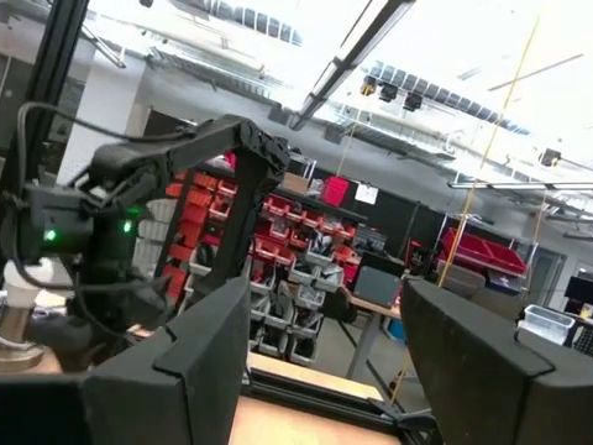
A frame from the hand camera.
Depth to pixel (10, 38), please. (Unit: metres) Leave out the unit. 4.57
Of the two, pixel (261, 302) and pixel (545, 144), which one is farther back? pixel (545, 144)
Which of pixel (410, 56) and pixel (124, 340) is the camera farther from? pixel (410, 56)
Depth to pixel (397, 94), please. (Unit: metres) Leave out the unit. 4.36
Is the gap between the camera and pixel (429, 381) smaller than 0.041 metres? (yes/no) no
